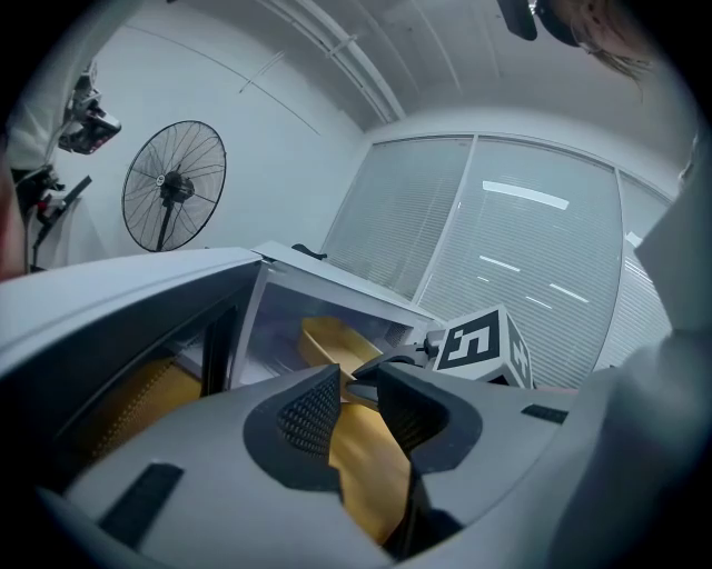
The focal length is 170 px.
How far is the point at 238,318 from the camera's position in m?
0.16

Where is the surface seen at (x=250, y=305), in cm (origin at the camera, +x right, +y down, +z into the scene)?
(-12.7, 2.7, 18.1)

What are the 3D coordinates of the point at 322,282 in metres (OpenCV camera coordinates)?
(-0.046, 0.000, 0.219)

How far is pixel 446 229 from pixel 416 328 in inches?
34.71

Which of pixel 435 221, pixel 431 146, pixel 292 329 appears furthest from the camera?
pixel 431 146

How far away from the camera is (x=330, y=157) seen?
150.6cm

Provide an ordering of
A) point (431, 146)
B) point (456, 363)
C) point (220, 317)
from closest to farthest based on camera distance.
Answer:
1. point (456, 363)
2. point (220, 317)
3. point (431, 146)

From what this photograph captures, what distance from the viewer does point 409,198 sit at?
118.4 cm

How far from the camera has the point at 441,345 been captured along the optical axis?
140 millimetres

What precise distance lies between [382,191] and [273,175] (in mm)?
978

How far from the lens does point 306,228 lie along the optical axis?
1.55 metres

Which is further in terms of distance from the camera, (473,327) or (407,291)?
(407,291)

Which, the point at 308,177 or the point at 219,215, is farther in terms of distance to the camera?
the point at 308,177

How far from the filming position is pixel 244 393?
0.06 meters

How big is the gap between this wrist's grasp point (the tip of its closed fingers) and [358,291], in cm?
14.0

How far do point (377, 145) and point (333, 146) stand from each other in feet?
1.62

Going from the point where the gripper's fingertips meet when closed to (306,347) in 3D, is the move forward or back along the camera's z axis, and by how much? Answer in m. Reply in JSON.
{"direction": "forward", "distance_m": 0.128}

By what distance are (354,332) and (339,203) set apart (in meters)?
1.67

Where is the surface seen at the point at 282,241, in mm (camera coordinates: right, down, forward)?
(-692, -382, 1454)

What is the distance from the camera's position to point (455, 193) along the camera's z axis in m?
0.96

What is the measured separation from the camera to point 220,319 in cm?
12.7

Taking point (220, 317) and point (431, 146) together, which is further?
point (431, 146)

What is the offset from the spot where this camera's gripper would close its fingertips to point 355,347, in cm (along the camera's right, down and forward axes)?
(-1.1, 7.7, 21.7)

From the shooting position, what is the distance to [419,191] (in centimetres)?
113.9

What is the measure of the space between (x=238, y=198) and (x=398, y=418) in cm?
163.7

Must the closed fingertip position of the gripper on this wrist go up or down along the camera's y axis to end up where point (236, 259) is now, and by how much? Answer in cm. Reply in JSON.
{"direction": "up", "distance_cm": 7.2}

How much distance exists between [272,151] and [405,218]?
1.30m
